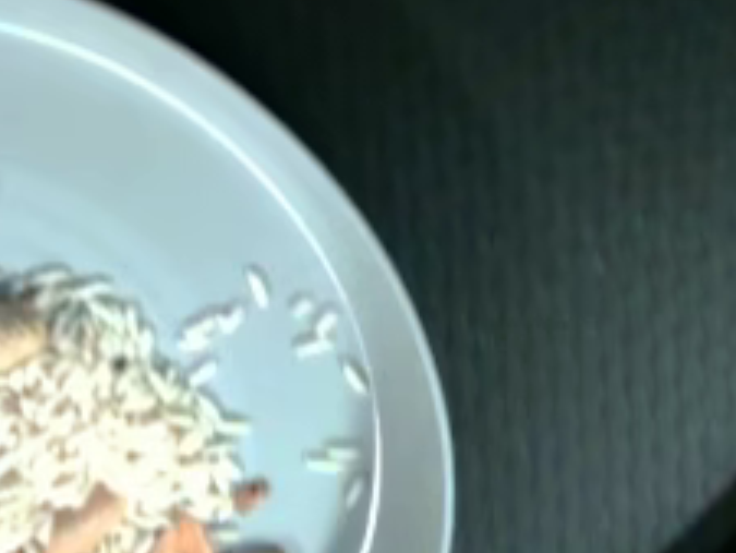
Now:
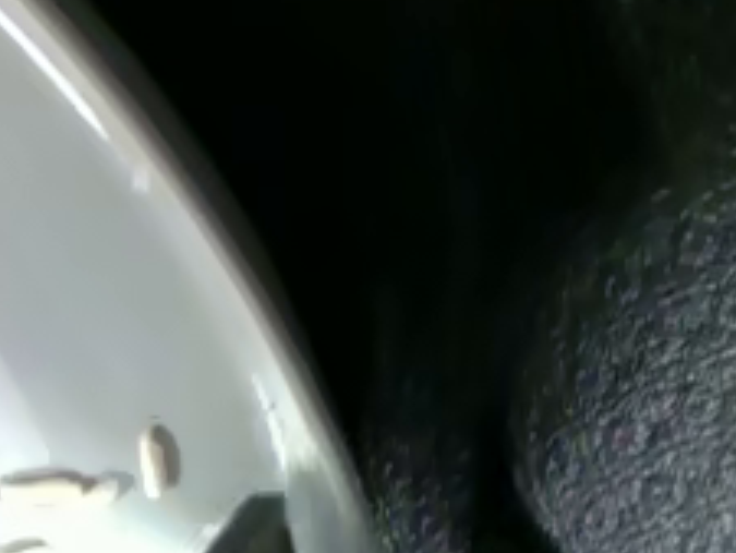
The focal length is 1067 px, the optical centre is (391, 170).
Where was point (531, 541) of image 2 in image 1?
on the gripper
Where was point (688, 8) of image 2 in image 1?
out of view
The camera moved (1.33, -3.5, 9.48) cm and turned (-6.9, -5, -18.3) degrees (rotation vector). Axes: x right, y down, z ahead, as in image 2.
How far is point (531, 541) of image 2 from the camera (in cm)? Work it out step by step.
Match in image 1: it moves with the camera, so can't triangulate
Depth ≈ 8.1 cm
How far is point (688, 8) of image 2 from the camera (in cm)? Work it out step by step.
Match in image 1: out of view, so can't triangulate
Depth ≈ 7.8 cm
